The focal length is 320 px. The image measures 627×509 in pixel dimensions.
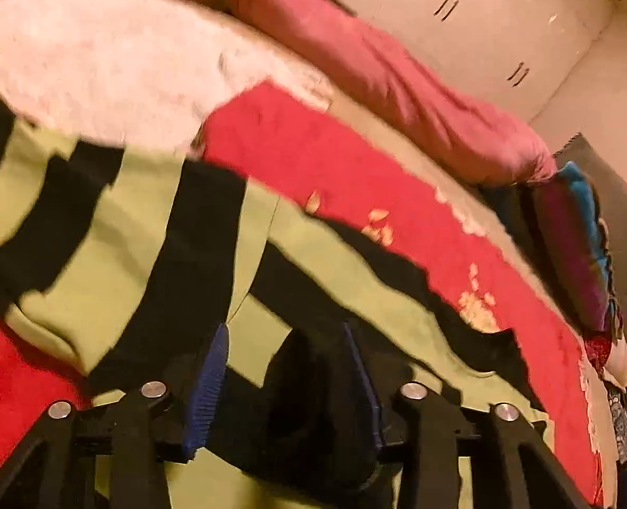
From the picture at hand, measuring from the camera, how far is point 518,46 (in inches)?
70.59

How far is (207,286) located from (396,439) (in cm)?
12.3

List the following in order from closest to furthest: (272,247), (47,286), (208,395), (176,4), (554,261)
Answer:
(208,395)
(47,286)
(272,247)
(176,4)
(554,261)

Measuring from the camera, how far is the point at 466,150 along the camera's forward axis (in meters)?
0.660

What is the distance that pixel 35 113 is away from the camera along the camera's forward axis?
0.167 meters

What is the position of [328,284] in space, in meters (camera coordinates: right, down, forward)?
(0.010, 0.020, 0.213)

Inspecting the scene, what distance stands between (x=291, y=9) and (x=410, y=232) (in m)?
0.632

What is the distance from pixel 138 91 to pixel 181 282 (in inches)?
8.86

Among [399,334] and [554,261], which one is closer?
[399,334]

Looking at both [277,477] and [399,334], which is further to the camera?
[399,334]

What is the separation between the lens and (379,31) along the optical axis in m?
0.694

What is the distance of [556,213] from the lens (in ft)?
2.018

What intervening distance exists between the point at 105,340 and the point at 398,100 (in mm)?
691

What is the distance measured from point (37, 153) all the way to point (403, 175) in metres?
0.416

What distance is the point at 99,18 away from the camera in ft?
1.019

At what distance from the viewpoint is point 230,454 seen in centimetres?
11.5

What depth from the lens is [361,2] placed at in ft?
5.984

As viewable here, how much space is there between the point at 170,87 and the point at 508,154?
29.40 inches

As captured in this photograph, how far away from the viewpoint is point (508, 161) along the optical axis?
0.677 meters

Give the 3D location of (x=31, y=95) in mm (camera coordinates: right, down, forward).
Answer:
(-239, -139, 173)

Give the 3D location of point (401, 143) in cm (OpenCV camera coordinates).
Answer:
(18.3, -22.5, 61.9)

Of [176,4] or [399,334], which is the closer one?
[399,334]

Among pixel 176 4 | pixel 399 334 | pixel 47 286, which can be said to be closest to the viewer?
pixel 47 286
